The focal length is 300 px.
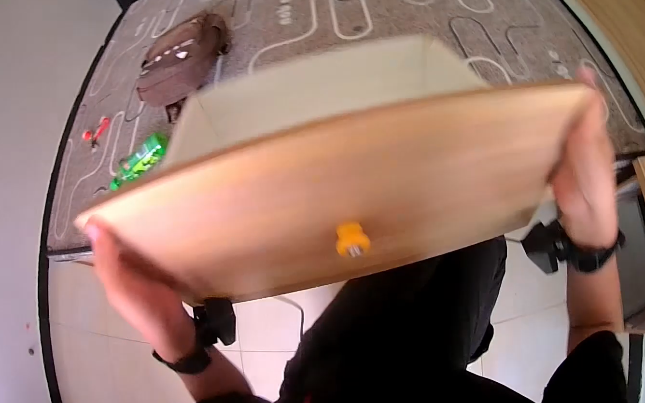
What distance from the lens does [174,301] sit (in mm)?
237

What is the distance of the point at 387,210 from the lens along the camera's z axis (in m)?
0.218

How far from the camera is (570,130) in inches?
6.42

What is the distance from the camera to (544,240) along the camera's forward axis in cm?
23.3

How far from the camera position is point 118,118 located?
32.07 inches

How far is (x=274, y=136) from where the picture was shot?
6.00 inches

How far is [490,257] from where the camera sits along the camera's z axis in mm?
495
